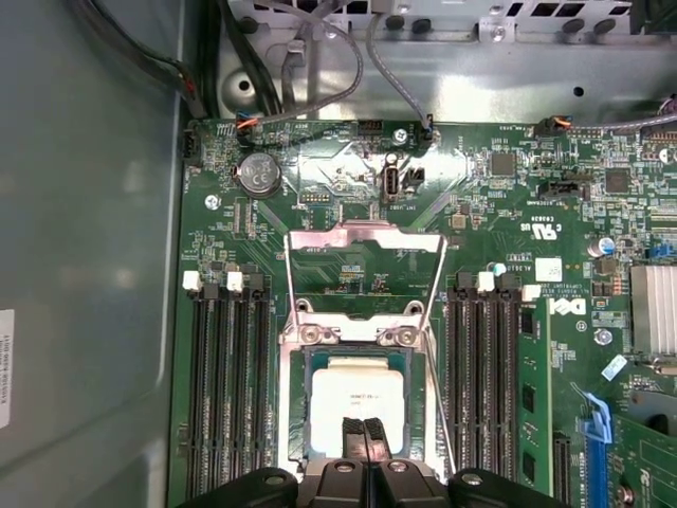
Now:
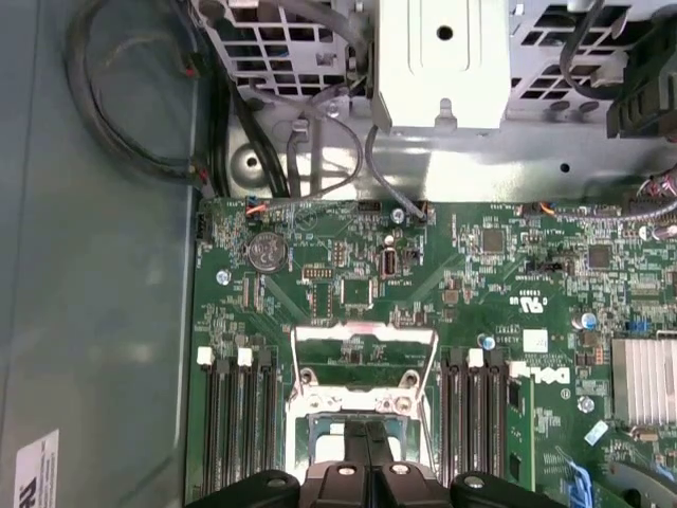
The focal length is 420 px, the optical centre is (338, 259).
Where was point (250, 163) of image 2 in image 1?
[242, 87]
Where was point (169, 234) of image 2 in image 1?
[153, 146]
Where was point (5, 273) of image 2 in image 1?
out of view
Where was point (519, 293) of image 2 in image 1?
[531, 219]
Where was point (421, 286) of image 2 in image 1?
[426, 211]
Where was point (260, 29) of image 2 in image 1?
out of view
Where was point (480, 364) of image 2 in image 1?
[491, 288]
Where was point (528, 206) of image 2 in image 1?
[540, 126]
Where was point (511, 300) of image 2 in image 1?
[522, 226]
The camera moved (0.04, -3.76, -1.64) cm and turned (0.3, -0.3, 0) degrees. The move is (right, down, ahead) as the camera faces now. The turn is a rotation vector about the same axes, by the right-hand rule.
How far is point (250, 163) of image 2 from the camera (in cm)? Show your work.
In image 1: (242, 87)
Lens distortion: small
With the camera's turn undone = (242, 87) rotated by (-0.3, 0.3, 0) degrees = (245, 90)
Parallax in y = 90 - 163 = -73 px
Pixels from centre = 90 - 259 = -169 px
Depth = (focal length × move down - pixels from centre × move ahead) / parallax = (420 × (-3.76) - (-169) × (-1.64)) / (-73) = (-1579.2 - 277.16) / (-73) = -1856.36 / (-73) = 25.4 cm
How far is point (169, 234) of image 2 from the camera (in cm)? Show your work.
In image 1: (153, 146)
Lens distortion: small
With the camera's turn undone = (153, 146) rotated by (-0.3, 0.3, 0) degrees = (156, 149)
Parallax in y = 149 - 234 = -85 px
Pixels from centre = 149 - 259 = -110 px
Depth = (focal length × move down - pixels from centre × move ahead) / parallax = (420 × (-3.76) - (-110) × (-1.64)) / (-85) = (-1579.2 - 180.4) / (-85) = -1759.6 / (-85) = 20.7 cm
